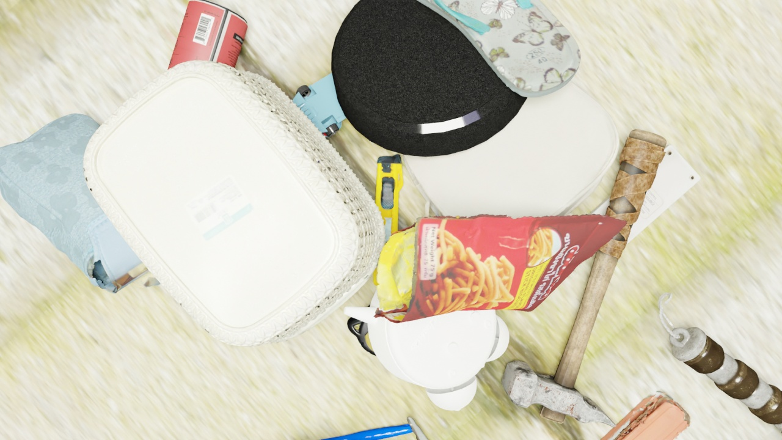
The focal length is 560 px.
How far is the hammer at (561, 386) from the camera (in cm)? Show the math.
Opposite edges: (631, 130), (557, 422)
Actual span across the view ≈ 31.7 cm
Span in pixels = √((631 − 557)² + (422 − 130)²) = 301 px
Distance from the camera = focal length × actual span ÷ span in pixels = 560 × 31.7 ÷ 301 = 59.0 cm
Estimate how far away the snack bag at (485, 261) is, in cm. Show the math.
Opposite edges: (380, 253), (618, 232)
Actual span across the view ≈ 21.4 cm
Span in pixels = √((618 − 380)² + (253 − 232)²) = 239 px
Distance from the camera = focal length × actual span ÷ span in pixels = 560 × 21.4 ÷ 239 = 50.1 cm
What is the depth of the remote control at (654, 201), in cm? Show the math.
Opposite edges: (595, 214), (674, 146)
Actual span across the view ≈ 11.2 cm
Span in pixels = √((674 − 595)² + (214 − 146)²) = 104 px
Distance from the camera = focal length × actual span ÷ span in pixels = 560 × 11.2 ÷ 104 = 60.3 cm
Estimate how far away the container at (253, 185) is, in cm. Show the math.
Opposite edges: (143, 88), (328, 316)
Actual span across the view ≈ 24.7 cm
Span in pixels = √((328 − 143)² + (316 − 88)²) = 294 px
Distance from the camera = focal length × actual span ÷ span in pixels = 560 × 24.7 ÷ 294 = 47.0 cm
